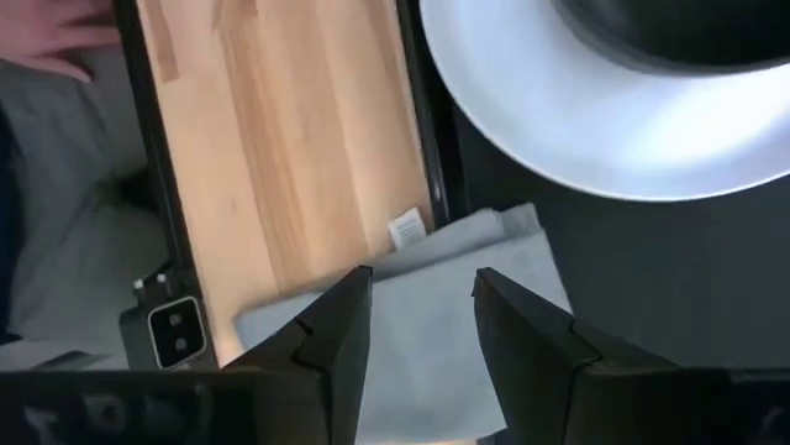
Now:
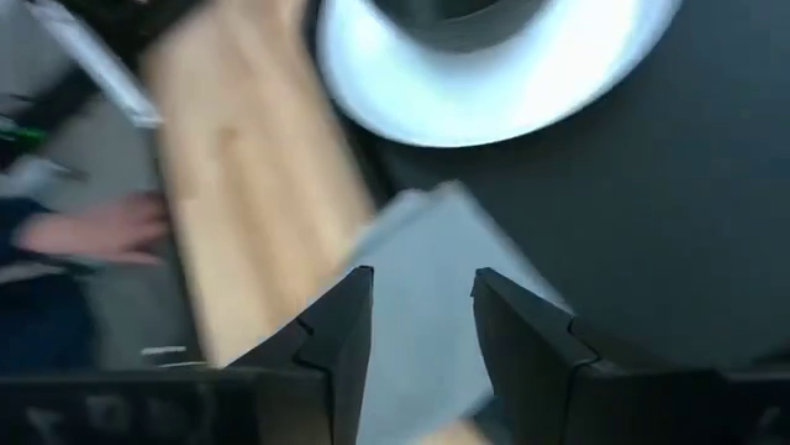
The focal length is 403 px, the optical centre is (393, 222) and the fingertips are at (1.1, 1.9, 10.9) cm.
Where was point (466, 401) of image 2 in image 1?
[484, 424]
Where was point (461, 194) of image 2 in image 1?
[532, 228]
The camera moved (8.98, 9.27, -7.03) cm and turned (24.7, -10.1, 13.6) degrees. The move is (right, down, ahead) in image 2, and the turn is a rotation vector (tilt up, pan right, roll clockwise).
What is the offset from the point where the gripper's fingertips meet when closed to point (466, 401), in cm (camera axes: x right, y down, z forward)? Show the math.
Same point in image 1: (484, 424)
Lens distortion: small
With the camera's turn undone = (484, 424) rotated by (-24.7, 10.1, -13.6) degrees = (721, 701)
Parallax in y = 701 - 401 = 300 px
Pixels from centre = 701 - 222 = 479 px
Depth = (focal length * move down - pixels from centre * move ahead) / parallax = (403 * 9.27 - 479 * (-7.03)) / 300 = (3735.81 - (-3367.37)) / 300 = 7103.18 / 300 = 23.7 cm
Right of the camera = (x - centre x) * depth / focal length = (466 - 393) * 23.7 / 403 = 4.3 cm
Down from the camera = (y - centre y) * depth / focal length = (401 - 222) * 23.7 / 403 = 10.5 cm
From the fingertips = (right, down, depth) - fingertips = (4.3, 10.5, 23.7) - (1.1, 1.9, 10.9) = (3.2, 8.6, 12.8) cm
Would closing now pinch that exact spot? no
